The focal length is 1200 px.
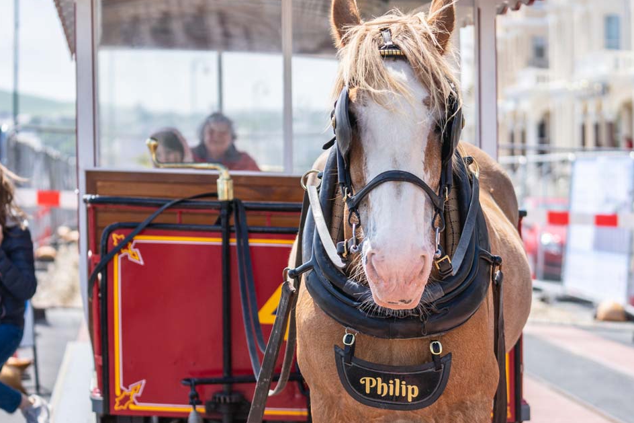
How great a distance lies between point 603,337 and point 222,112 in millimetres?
8548

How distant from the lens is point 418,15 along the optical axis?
424cm

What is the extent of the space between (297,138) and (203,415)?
176cm

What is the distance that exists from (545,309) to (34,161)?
8.89m

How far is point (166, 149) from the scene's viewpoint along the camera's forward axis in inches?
285

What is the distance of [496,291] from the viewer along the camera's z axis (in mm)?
4423

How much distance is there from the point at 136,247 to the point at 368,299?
204 centimetres

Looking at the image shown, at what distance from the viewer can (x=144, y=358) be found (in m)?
5.74

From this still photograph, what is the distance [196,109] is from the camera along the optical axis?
778 cm

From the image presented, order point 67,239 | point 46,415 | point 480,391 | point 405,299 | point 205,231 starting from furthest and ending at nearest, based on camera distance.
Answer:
point 67,239, point 46,415, point 205,231, point 480,391, point 405,299

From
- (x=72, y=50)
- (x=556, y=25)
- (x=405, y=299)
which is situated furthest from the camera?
(x=556, y=25)

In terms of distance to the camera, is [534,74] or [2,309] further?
[534,74]

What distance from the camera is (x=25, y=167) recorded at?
19.3m

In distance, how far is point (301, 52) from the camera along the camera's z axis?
743 cm

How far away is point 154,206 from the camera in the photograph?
5780 millimetres

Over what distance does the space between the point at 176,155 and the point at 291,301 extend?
2766 millimetres

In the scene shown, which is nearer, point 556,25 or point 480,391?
point 480,391

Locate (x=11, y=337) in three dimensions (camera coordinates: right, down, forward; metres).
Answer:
(-1.71, 0.70, 6.74)

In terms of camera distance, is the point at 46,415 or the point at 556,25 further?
the point at 556,25

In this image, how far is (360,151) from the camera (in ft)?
12.7

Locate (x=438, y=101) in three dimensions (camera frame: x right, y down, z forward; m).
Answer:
(0.39, -0.36, 3.89)

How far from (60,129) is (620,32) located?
42.6 m

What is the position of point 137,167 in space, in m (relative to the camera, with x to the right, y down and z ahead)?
(-0.97, -0.24, 6.50)
